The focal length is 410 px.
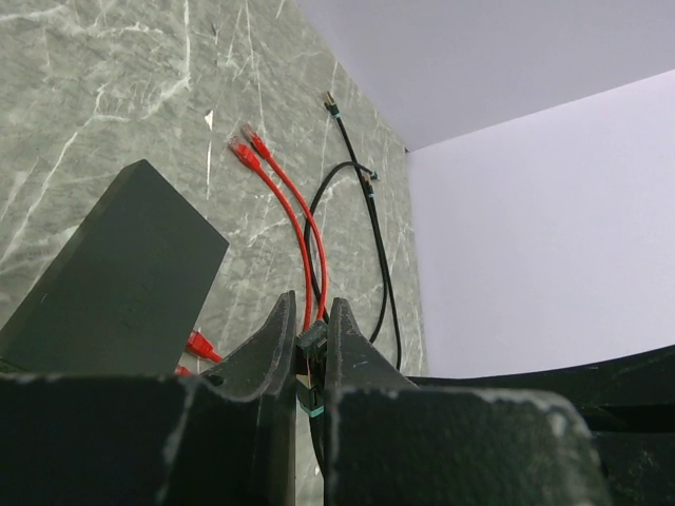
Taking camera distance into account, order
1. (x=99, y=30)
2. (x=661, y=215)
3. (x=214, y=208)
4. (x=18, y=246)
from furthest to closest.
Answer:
1. (x=661, y=215)
2. (x=214, y=208)
3. (x=99, y=30)
4. (x=18, y=246)

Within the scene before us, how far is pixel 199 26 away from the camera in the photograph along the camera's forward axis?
0.416m

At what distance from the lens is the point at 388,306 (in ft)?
2.332

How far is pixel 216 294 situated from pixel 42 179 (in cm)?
16.0

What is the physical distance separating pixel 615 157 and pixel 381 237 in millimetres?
490

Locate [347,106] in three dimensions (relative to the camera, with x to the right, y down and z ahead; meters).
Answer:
(0.020, -0.260, 0.719)

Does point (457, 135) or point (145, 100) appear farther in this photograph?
point (457, 135)

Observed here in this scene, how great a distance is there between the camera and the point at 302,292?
0.489 metres

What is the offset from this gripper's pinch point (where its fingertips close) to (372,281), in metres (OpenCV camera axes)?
(0.066, 0.025, 0.526)

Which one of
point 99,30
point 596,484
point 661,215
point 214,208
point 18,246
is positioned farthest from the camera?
point 661,215

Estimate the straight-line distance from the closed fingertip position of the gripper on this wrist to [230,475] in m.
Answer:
0.101

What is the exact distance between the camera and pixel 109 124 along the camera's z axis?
306 millimetres

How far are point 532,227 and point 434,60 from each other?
0.381 metres

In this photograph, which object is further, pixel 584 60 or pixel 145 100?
pixel 584 60

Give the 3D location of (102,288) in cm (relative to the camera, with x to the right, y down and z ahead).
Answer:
(-14.4, 2.0, 25.3)

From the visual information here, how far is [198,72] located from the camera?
404mm

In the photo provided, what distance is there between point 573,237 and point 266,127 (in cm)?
63.3

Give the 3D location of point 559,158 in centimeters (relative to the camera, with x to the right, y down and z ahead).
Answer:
(45.8, -19.9, 83.9)

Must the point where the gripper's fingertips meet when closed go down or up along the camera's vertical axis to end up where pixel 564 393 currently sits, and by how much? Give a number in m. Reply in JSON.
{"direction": "down", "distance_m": 0.025}

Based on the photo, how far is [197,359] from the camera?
1.105 ft

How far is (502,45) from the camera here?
71.1 cm

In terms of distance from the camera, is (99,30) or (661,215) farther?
(661,215)

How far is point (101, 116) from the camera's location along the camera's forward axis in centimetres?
30.2

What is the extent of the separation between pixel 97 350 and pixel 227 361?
0.200m

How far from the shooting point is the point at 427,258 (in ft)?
3.075

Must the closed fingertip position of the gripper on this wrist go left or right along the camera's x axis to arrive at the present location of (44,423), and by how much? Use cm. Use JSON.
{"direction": "left", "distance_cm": 1.7}

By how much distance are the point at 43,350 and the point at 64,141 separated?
0.464 ft
